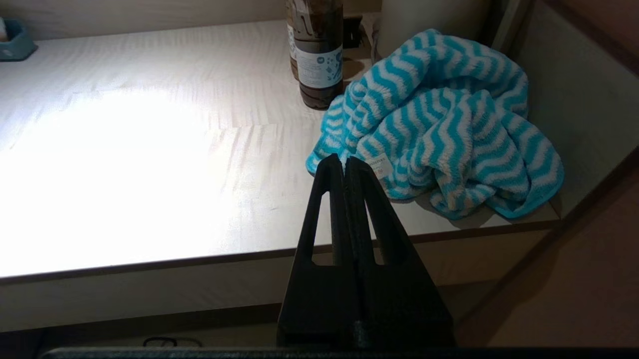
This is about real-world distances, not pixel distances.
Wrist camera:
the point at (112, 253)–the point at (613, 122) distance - 50.9 cm
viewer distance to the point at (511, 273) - 46.0 cm
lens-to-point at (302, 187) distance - 39.3 cm
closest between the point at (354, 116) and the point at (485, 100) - The point at (485, 100)
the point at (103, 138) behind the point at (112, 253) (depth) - 11.3 cm
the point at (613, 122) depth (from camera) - 27.8 cm
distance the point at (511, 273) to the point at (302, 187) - 33.3 cm
